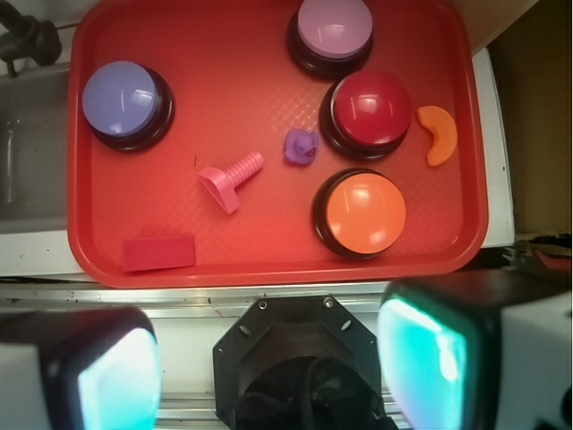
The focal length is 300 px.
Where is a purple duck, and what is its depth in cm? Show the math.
Location: (301, 143)
Edges: (284, 145), (317, 148)
Size in pixels = sqrt((317 - 284)^2 + (148 - 145)^2) = 33 px
Physical size: about 3.2 cm
Distance from the camera = focal length * physical size / size in pixels = 300 * 3.2 / 33 = 29.1 cm
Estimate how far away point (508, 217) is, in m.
0.330
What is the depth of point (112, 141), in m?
0.280
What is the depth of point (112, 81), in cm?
26.7
